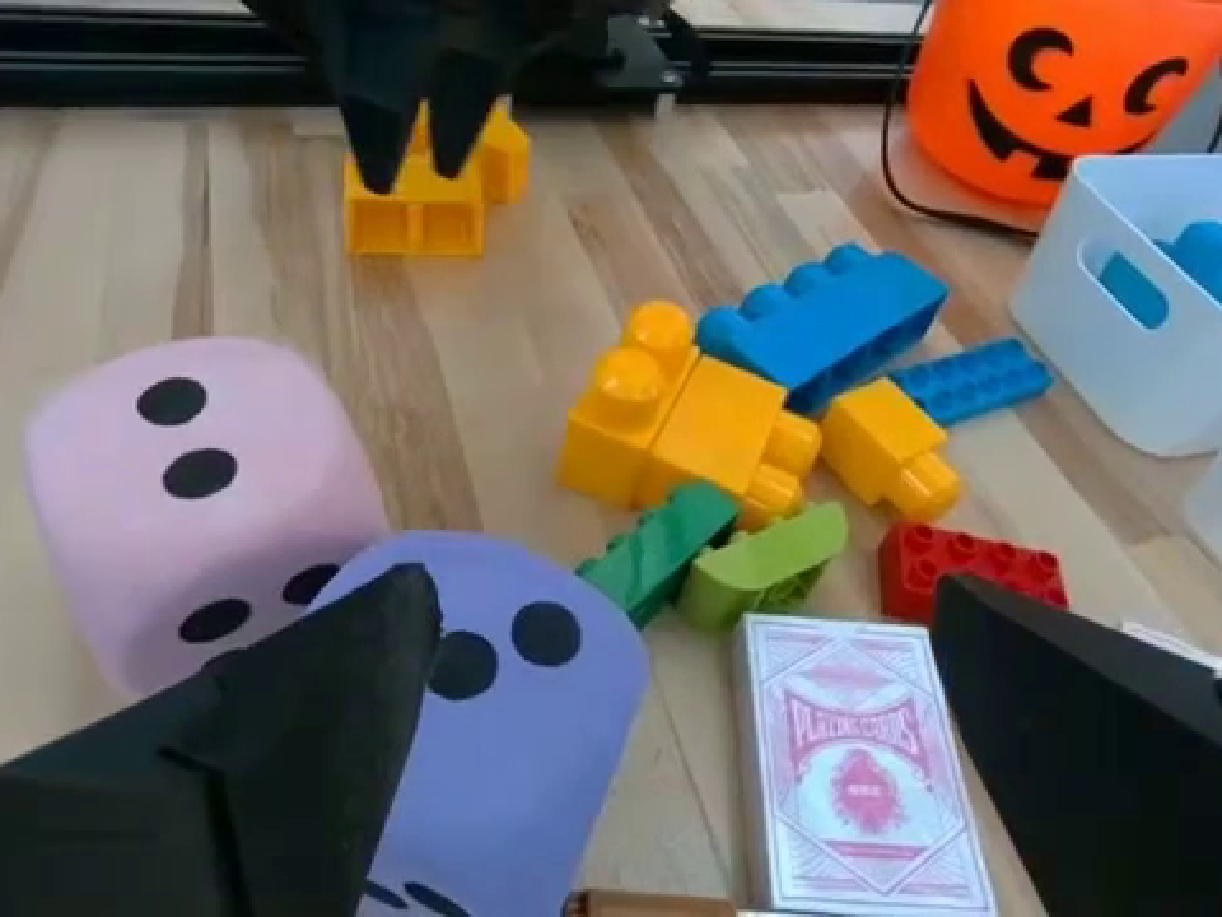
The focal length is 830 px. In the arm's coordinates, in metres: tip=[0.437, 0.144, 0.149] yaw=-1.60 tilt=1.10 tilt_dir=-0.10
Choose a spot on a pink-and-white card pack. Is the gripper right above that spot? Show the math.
Pink-and-white card pack: at (864, 750)
Going straight down, the gripper lands at: (600, 837)
Offset right in the picture ≈ 0.088 m
Offset up in the picture ≈ 0.046 m
Picture right, in the arm's axes = (cos(yaw), sin(yaw)) = (cos(-1.60), sin(-1.60)) = (-0.029, -1.000)
Picture up, in the arm's axes = (-sin(yaw), cos(yaw)) = (1.000, -0.029)
Move = offset right × picture right + offset up × picture up = 0.088 × (-0.029, -1.000) + 0.046 × (1.000, -0.029) = (0.043, -0.089) m
Goal = tip + move = (0.437, 0.144) + (0.043, -0.089) = (0.480, 0.055) m
Length of the move = √(0.043² + (-0.089)²) = 0.099 m
Lined up (within 0.02 m)? 0.099 ≥ 0.02, so no
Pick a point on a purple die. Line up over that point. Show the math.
Purple die: at (495, 673)
Going straight down, the gripper lands at: (600, 837)
Offset right in the picture ≈ -0.026 m
Offset up in the picture ≈ 0.031 m
Picture right, in the arm's axes = (cos(yaw), sin(yaw)) = (cos(-1.60), sin(-1.60)) = (-0.029, -1.000)
Picture up, in the arm's axes = (-sin(yaw), cos(yaw)) = (1.000, -0.029)
Move = offset right × picture right + offset up × picture up = -0.026 × (-0.029, -1.000) + 0.031 × (1.000, -0.029) = (0.032, 0.025) m
Goal = tip + move = (0.437, 0.144) + (0.032, 0.025) = (0.469, 0.169) m
Length of the move = √(0.032² + 0.025²) = 0.041 m
Lined up before the move (within 0.02 m)? 0.041 ≥ 0.02, so no
